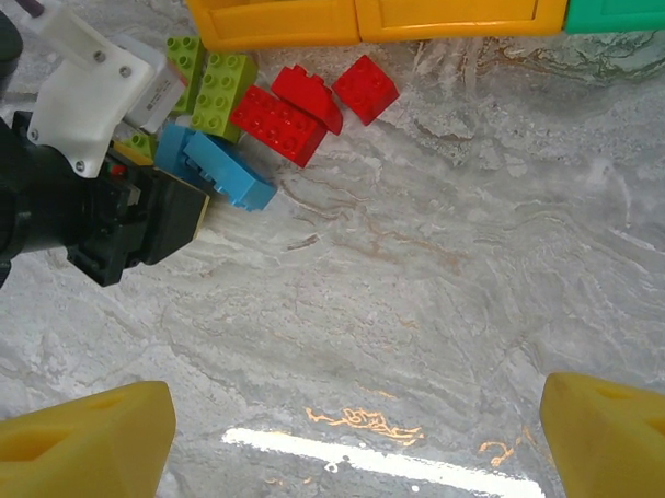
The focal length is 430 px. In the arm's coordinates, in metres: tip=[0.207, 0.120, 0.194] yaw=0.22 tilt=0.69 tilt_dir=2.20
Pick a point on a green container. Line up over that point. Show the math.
Green container: at (607, 0)
Going straight down, the gripper lands at: (448, 343)
Offset right in the image ≈ 0.097 m
Offset up in the image ≈ 0.179 m
Image right, in the arm's axes = (cos(yaw), sin(yaw)) = (cos(0.22), sin(0.22)) = (0.976, 0.218)
Image up, in the arm's axes = (-sin(yaw), cos(yaw)) = (-0.218, 0.976)
Move = offset right × image right + offset up × image up = 0.097 × (0.976, 0.218) + 0.179 × (-0.218, 0.976) = (0.056, 0.196) m
Goal = tip + move = (0.207, 0.120) + (0.056, 0.196) = (0.263, 0.316) m
Distance to move = √(0.056² + 0.196²) = 0.204 m
Lined up already (within 0.02 m)? 0.204 ≥ 0.02, so no
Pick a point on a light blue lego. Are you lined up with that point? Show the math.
Light blue lego: at (208, 153)
Going straight down, the gripper lands at: (448, 343)
Offset right in the image ≈ -0.152 m
Offset up in the image ≈ 0.130 m
Image right, in the arm's axes = (cos(yaw), sin(yaw)) = (cos(0.22), sin(0.22)) = (0.976, 0.218)
Image up, in the arm's axes = (-sin(yaw), cos(yaw)) = (-0.218, 0.976)
Move = offset right × image right + offset up × image up = -0.152 × (0.976, 0.218) + 0.130 × (-0.218, 0.976) = (-0.177, 0.094) m
Goal = tip + move = (0.207, 0.120) + (-0.177, 0.094) = (0.030, 0.214) m
Distance to move = √((-0.177)² + 0.094²) = 0.200 m
Lined up (within 0.02 m)? 0.200 ≥ 0.02, so no
